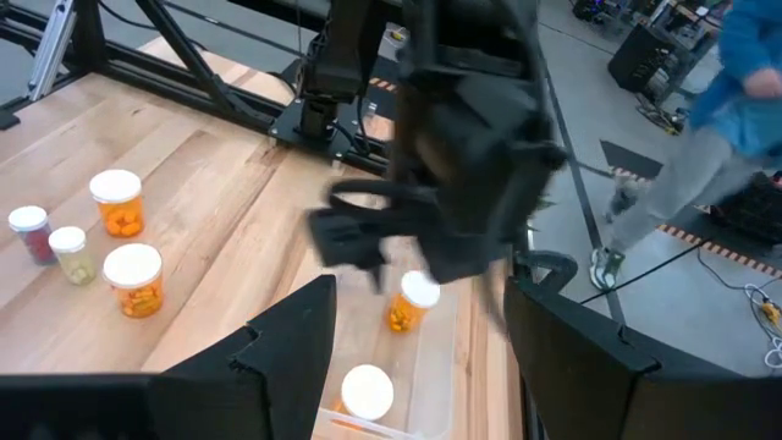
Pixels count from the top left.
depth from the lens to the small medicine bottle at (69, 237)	36.1 cm
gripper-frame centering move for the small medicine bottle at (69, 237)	30.4 cm left; 8.4 cm down
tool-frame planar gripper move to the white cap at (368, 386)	2.8 cm left; 19.8 cm down
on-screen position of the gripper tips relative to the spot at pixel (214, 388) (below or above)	above
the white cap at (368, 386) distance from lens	34.2 cm
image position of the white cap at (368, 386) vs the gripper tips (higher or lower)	lower
